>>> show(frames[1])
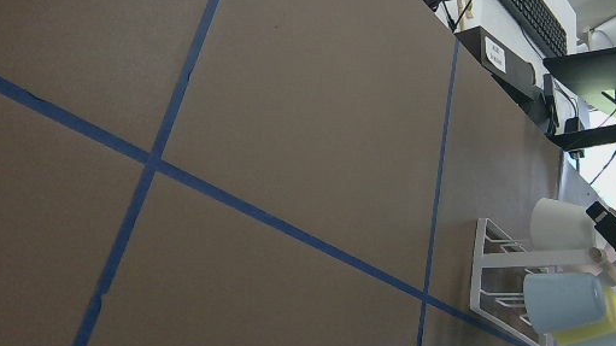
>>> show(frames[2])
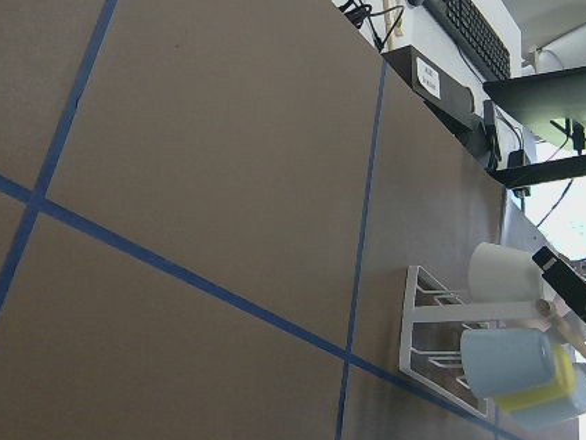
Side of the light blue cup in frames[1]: right.
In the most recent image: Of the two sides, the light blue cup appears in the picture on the right.
